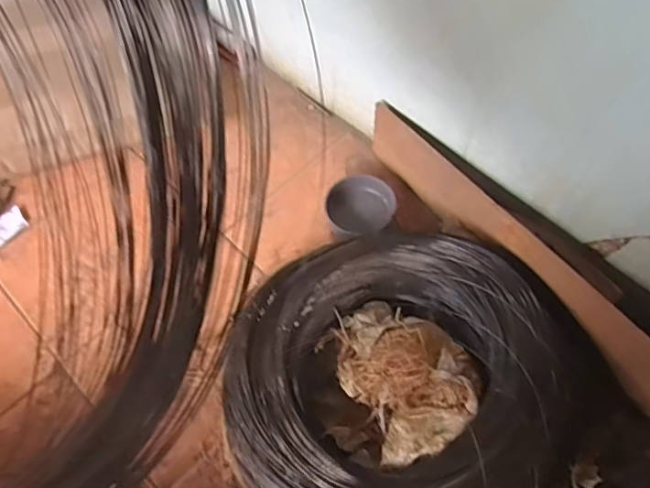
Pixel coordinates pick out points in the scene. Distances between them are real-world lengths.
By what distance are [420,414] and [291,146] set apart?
0.447m

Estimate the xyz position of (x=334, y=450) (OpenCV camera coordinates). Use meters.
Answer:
(0.010, 0.215, 0.539)

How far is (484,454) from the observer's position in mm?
495

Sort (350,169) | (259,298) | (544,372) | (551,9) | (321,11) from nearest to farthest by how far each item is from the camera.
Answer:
(551,9) → (544,372) → (259,298) → (321,11) → (350,169)

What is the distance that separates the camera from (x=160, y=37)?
0.755 m

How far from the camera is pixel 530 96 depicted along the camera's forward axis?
531 millimetres

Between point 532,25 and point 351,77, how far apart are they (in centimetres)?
28.5

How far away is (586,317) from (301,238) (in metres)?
0.371

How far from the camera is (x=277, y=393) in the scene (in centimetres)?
55.4

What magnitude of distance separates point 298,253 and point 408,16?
327 millimetres

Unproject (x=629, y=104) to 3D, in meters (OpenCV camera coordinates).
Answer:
(0.279, -0.127, 0.464)

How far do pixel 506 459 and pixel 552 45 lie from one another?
1.303 ft

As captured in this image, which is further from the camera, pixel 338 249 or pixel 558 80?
pixel 338 249

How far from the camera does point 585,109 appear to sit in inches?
19.55

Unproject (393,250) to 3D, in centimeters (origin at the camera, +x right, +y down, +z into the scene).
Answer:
(8.4, 0.8, 63.1)

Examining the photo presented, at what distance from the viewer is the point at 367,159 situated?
0.781 meters

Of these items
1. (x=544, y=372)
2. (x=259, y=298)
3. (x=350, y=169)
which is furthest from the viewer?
(x=350, y=169)

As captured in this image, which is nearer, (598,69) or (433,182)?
(598,69)

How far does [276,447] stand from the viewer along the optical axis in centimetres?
51.2

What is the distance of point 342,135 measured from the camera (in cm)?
80.4

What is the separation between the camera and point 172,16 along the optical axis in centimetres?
73.6

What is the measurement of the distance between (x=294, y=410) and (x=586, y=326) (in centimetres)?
34.1

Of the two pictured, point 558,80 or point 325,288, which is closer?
point 558,80
